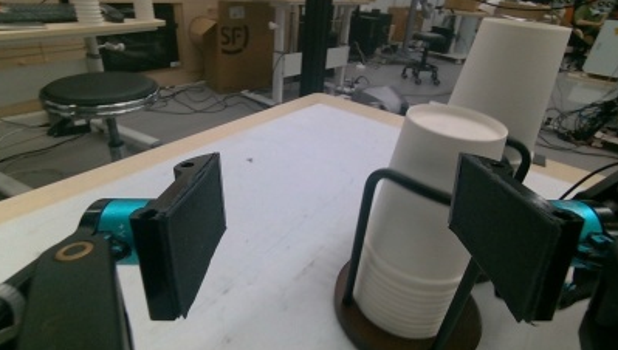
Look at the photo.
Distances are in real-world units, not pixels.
I'd like to know the distance between point (309,188) and point (423,93). A rough figure will do. Tell me briefly.
My estimate is 284 centimetres.
the depth at point (600,30)? A rough figure will do. Tell me briefly.
I'd say 393 centimetres.
camera to point (406,120) distance pls
A rough figure will do. Tell me briefly.
Looks like 19 centimetres.
which is deeper point (316,116) or point (265,75)
Tell me briefly.
Point (265,75) is further.
Give me the range from the camera to point (423,93). A rough figure will do. Tell me briefly.
Maybe 295 centimetres.
